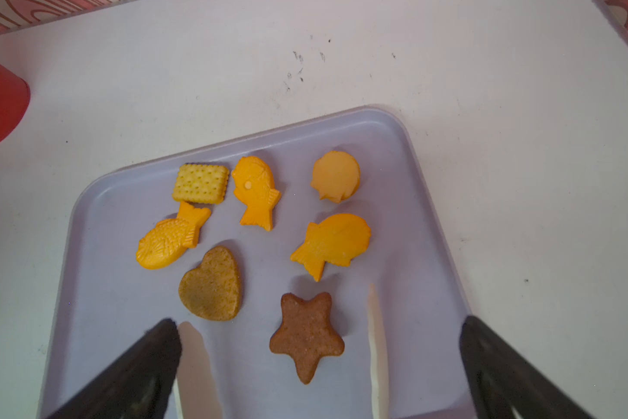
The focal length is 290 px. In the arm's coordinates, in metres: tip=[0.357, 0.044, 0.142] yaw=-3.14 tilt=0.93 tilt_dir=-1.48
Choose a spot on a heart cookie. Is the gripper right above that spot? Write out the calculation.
Heart cookie: at (209, 284)
Spot straight below the gripper: (346, 328)
Offset right in the image ≈ -0.106 m
Offset up in the image ≈ 0.027 m
Image right, in the arm's axes = (cos(yaw), sin(yaw)) = (cos(-3.14), sin(-3.14)) = (-1.000, -0.002)
Image up, in the arm's axes = (-sin(yaw), cos(yaw)) = (0.002, -1.000)
Move = offset right × image right + offset up × image up = -0.106 × (-1.000, -0.002) + 0.027 × (0.002, -1.000) = (0.106, -0.027) m
Target = tip + move = (0.357, 0.044) + (0.106, -0.027) = (0.463, 0.017) m
Length of the move = √(0.106² + (-0.027)²) = 0.109 m
Lined up (within 0.02 m)? 0.109 ≥ 0.02, so no
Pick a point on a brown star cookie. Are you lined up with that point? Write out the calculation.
Brown star cookie: at (305, 339)
Spot straight below the gripper: (346, 328)
Offset right in the image ≈ -0.027 m
Offset up in the image ≈ -0.007 m
Image right, in the arm's axes = (cos(yaw), sin(yaw)) = (cos(-3.14), sin(-3.14)) = (-1.000, -0.002)
Image up, in the arm's axes = (-sin(yaw), cos(yaw)) = (0.002, -1.000)
Move = offset right × image right + offset up × image up = -0.027 × (-1.000, -0.002) + (-0.007) × (0.002, -1.000) = (0.027, 0.007) m
Target = tip + move = (0.357, 0.044) + (0.027, 0.007) = (0.384, 0.051) m
Length of the move = √(0.027² + 0.007²) = 0.028 m
Lined up (within 0.02 m)? 0.028 ≥ 0.02, so no
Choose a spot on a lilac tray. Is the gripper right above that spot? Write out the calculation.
Lilac tray: at (114, 299)
Spot straight below the gripper: (346, 328)
Offset right in the image ≈ -0.194 m
Offset up in the image ≈ 0.017 m
Image right, in the arm's axes = (cos(yaw), sin(yaw)) = (cos(-3.14), sin(-3.14)) = (-1.000, -0.002)
Image up, in the arm's axes = (-sin(yaw), cos(yaw)) = (0.002, -1.000)
Move = offset right × image right + offset up × image up = -0.194 × (-1.000, -0.002) + 0.017 × (0.002, -1.000) = (0.194, -0.017) m
Target = tip + move = (0.357, 0.044) + (0.194, -0.017) = (0.551, 0.027) m
Length of the move = √(0.194² + (-0.017)²) = 0.195 m
Lined up (within 0.02 m)? 0.195 ≥ 0.02, so no
